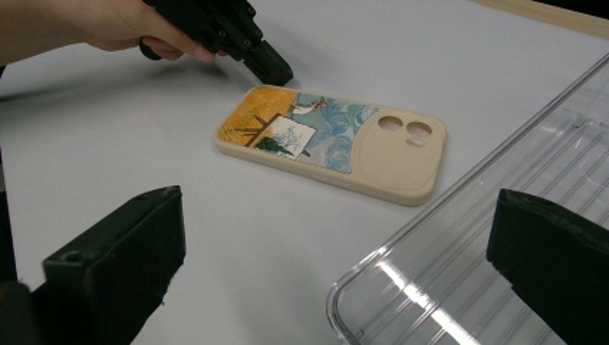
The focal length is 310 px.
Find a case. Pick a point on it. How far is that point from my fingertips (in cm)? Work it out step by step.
Where the fingertips would meet: pixel (328, 190), depth ≈ 11.2 cm
Case: pixel (331, 141), depth ≈ 22.8 cm
Ahead = object depth - fingertip depth = 22.8 - 11.2 = 11.6 cm
Right of the fingertips ≈ 1.1 cm
Down from the fingertips ≈ -2.9 cm
Total distance = √(ahead² + right² + down²) = √(11.6² + 1.1² + (-2.9)²) = 12.0 cm
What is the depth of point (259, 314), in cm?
16.9
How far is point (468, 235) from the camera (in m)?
0.18
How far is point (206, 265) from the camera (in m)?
0.19
